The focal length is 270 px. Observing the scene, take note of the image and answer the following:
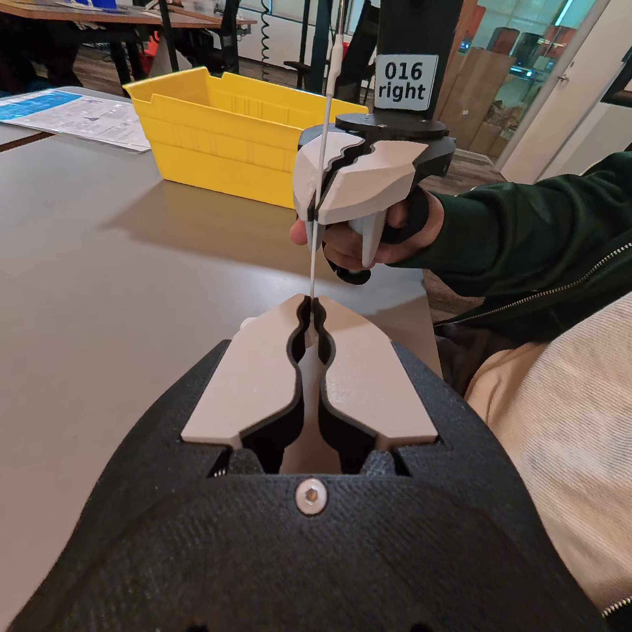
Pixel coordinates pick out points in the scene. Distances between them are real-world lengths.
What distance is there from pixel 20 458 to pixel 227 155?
34.1 cm

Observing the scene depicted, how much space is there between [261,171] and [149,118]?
0.137m

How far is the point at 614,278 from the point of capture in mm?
232

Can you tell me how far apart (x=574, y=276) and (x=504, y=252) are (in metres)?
0.072

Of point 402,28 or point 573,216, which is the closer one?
point 402,28

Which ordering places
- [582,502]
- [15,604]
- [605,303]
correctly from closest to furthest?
[15,604] < [582,502] < [605,303]

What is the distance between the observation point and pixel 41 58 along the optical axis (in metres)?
1.868

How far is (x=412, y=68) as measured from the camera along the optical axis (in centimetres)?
17.0

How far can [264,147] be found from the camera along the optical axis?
0.319 m

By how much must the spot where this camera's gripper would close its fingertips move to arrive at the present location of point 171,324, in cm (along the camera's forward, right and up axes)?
(7.7, -11.9, -1.7)

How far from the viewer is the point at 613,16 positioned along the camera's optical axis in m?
2.199

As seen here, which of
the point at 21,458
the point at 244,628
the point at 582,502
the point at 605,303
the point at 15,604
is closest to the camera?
the point at 244,628

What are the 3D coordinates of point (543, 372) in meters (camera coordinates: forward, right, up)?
(0.233, 0.200, -0.050)

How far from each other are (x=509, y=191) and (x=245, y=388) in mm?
325

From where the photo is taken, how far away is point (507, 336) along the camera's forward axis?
351 mm

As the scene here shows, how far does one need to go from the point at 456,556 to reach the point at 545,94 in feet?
14.010

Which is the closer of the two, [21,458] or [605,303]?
[21,458]

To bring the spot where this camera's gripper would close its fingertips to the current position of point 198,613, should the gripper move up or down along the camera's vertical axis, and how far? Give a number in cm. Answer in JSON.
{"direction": "down", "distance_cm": 5.2}

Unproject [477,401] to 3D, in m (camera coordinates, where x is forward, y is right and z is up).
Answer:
(0.269, 0.164, -0.086)

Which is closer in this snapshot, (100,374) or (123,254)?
(100,374)

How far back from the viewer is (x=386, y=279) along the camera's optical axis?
31.2cm

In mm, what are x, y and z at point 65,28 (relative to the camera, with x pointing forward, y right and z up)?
(1541, -1455, 1670)

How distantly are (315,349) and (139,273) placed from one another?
0.183 m

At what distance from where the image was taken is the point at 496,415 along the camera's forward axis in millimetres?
253

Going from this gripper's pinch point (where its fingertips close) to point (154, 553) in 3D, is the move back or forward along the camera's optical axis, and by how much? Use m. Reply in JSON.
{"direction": "back", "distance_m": 0.101}

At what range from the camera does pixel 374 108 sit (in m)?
0.200

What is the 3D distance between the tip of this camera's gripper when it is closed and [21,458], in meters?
0.184
